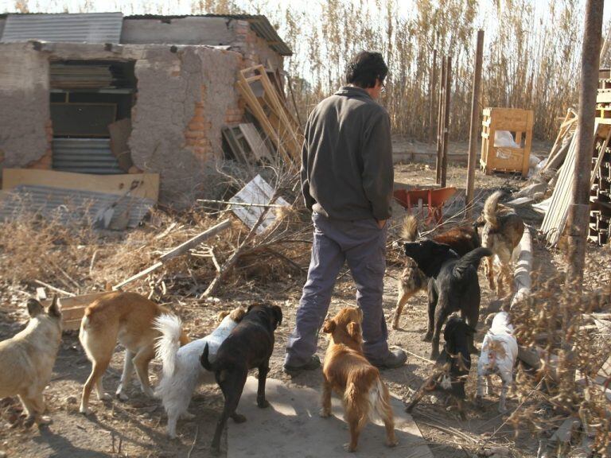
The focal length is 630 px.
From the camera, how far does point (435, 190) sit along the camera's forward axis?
9.24m

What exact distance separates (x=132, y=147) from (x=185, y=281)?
452cm

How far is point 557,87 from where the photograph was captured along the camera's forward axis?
19.0 m

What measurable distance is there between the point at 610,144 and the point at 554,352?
5.28 metres

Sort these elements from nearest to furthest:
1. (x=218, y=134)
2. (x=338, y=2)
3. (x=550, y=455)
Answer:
(x=550, y=455), (x=218, y=134), (x=338, y=2)

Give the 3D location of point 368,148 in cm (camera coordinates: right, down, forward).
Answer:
(43, -55, 429)

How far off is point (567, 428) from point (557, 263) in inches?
186

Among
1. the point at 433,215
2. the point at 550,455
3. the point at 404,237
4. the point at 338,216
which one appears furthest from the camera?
the point at 433,215

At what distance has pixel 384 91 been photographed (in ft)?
63.3

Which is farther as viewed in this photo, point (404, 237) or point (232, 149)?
point (232, 149)

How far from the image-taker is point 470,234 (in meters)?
6.70

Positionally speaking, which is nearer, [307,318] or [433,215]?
[307,318]

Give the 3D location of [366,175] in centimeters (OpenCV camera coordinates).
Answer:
(42, -37, 432)

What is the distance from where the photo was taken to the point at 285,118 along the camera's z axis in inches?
480

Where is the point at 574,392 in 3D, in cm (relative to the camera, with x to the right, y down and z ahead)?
(137, 83, 319)

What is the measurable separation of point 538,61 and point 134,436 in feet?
60.2

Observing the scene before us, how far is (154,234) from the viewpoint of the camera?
796cm

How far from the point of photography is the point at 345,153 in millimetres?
4398

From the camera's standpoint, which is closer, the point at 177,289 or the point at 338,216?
the point at 338,216

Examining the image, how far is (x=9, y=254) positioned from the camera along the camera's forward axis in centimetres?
698

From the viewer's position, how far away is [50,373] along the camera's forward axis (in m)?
4.09

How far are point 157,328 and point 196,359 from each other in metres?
0.44

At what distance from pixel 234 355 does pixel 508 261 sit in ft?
14.3
